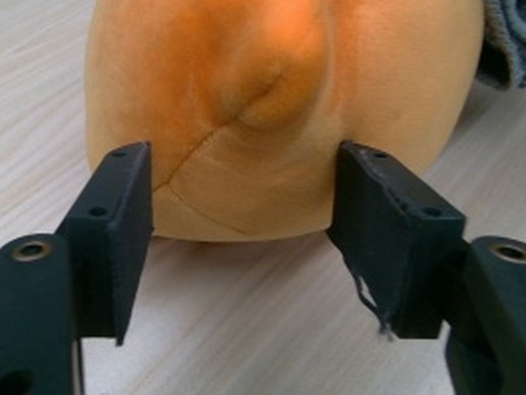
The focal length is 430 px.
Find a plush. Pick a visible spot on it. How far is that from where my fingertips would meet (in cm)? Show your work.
Where the fingertips would meet: at (246, 184), depth ≈ 11.4 cm
Plush: at (285, 66), depth ≈ 10.4 cm
Ahead = object depth - fingertip depth = 10.4 - 11.4 = -1.0 cm
Right of the fingertips ≈ 0.9 cm
Down from the fingertips ≈ -2.9 cm
Distance = √(ahead² + right² + down²) = √((-1.0)² + 0.9² + (-2.9)²) = 3.2 cm
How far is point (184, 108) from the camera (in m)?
0.121
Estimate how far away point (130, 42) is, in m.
0.116
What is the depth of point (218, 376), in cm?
13.9
